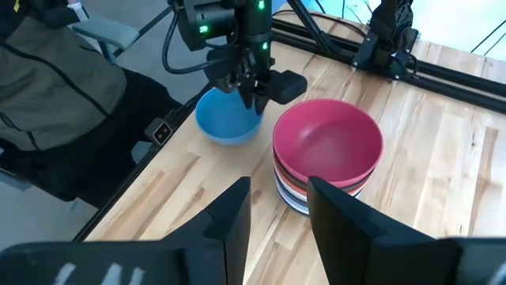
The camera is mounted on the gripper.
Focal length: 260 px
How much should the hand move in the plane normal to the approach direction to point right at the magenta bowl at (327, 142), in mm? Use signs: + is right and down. (101, 88)
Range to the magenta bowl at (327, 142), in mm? 411
